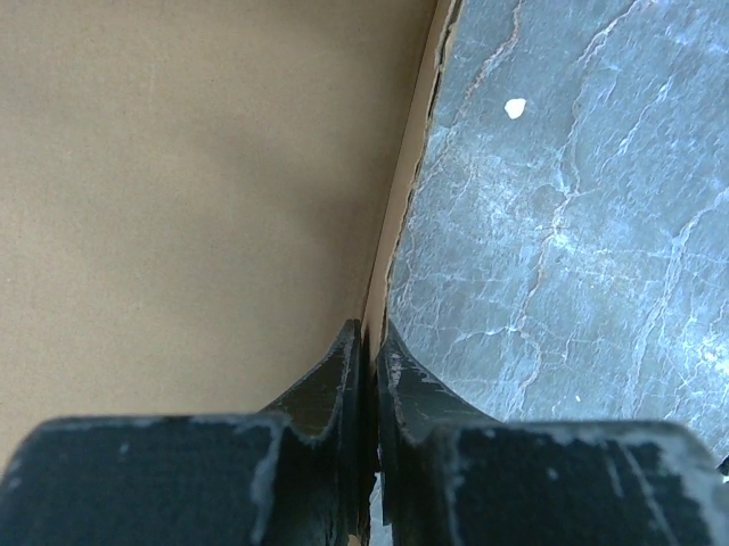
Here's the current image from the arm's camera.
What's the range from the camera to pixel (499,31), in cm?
14.8 cm from the camera.
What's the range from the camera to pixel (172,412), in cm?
17.1 cm from the camera.
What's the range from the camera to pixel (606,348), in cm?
16.4 cm from the camera.
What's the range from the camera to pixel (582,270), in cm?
16.0 cm from the camera.
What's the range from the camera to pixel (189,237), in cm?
16.0 cm from the camera.
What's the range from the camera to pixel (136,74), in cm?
15.1 cm from the camera.
